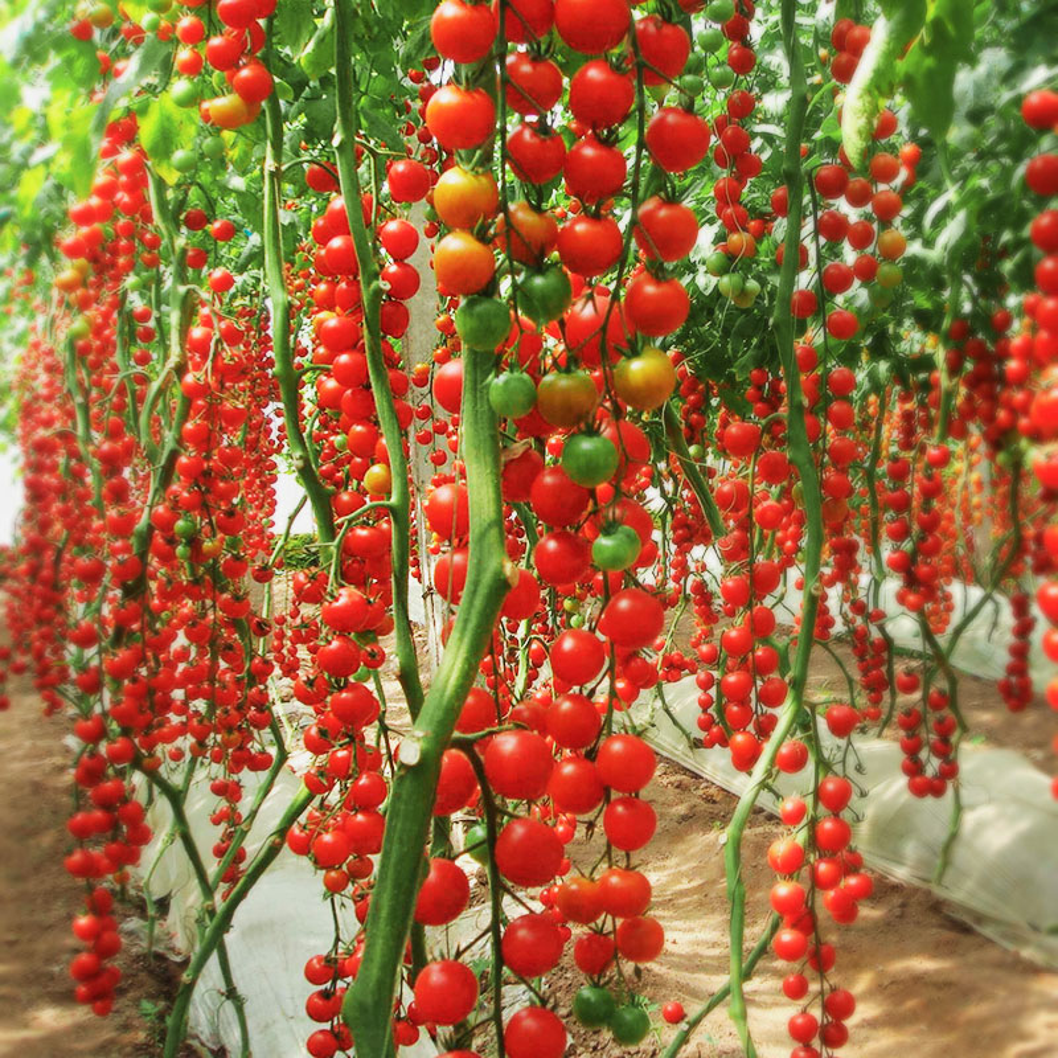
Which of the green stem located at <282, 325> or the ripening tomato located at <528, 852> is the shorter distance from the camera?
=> The ripening tomato.
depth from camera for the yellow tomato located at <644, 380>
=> ~51.2 cm.
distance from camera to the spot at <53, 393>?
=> ~54.4 cm.
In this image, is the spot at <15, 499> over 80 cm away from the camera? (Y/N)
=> N.
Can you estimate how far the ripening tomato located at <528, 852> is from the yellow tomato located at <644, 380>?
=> ~20.3 cm.
